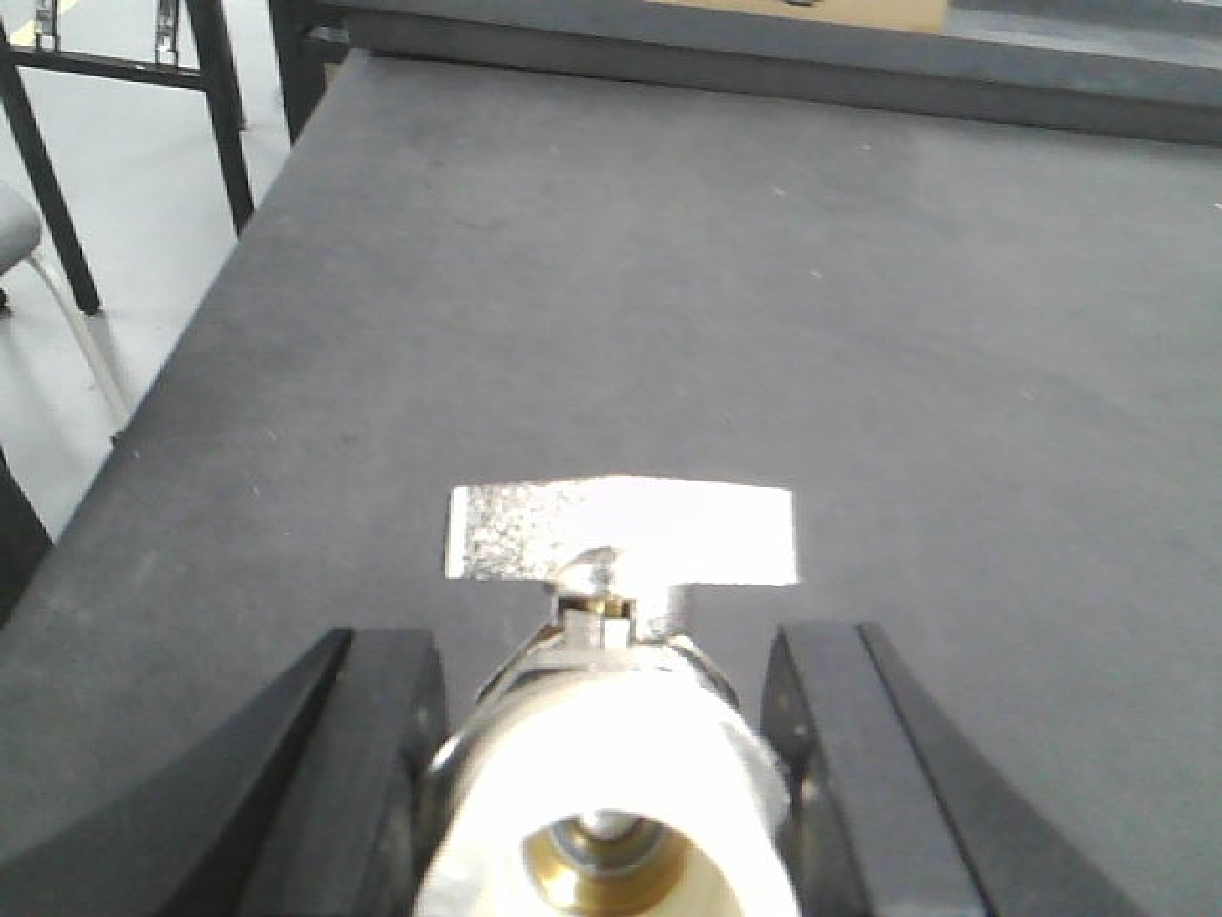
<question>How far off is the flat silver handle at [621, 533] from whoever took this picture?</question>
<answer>I'd say 12.2 centimeters.</answer>
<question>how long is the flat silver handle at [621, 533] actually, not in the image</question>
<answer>I'd guess 4.9 centimeters.</answer>
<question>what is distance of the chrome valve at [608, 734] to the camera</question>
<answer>It's about 9.5 centimeters away.</answer>
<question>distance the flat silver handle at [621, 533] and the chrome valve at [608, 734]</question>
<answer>3.2 centimeters</answer>
